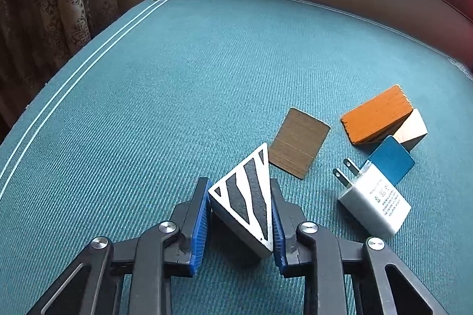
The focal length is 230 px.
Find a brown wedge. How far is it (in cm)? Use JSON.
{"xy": [298, 148], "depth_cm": 14.1}
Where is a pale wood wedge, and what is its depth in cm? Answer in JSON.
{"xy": [412, 129], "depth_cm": 15.3}
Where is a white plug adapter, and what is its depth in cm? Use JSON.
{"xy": [374, 201], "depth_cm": 10.8}
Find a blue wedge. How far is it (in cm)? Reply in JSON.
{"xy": [392, 159], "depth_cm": 13.1}
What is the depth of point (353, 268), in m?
0.062
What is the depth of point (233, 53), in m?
0.229
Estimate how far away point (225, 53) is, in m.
0.229
